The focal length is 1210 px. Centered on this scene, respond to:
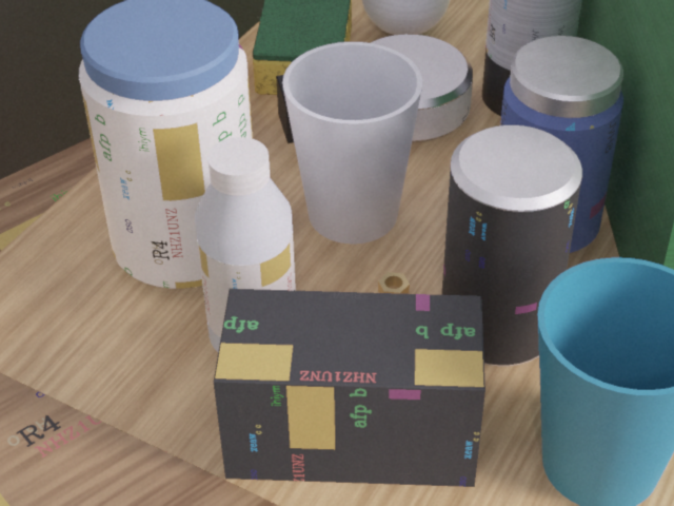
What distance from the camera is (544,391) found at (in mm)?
566

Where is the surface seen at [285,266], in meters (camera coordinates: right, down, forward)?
(-0.027, 0.007, 0.637)

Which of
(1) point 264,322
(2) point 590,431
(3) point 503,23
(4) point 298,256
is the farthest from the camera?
(3) point 503,23

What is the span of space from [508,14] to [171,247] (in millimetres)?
270

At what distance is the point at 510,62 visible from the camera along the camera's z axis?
799 millimetres

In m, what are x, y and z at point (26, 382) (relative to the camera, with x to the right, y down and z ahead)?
(-0.168, 0.070, 0.664)

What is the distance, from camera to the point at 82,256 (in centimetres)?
73.5

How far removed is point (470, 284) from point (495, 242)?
0.120 feet

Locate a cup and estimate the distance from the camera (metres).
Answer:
(623, 348), 0.606 metres

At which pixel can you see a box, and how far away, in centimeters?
(351,387), 56.0 centimeters

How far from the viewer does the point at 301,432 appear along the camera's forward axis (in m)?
0.585

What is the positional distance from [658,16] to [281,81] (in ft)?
0.889

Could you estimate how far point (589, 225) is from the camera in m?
0.715

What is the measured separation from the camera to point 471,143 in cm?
61.5

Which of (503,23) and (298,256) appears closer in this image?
(298,256)

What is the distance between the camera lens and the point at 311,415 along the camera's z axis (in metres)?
0.576

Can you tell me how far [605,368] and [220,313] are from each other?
20.4 centimetres

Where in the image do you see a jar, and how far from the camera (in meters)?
[160,124], 0.625 meters

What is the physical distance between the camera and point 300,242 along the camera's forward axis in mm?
742
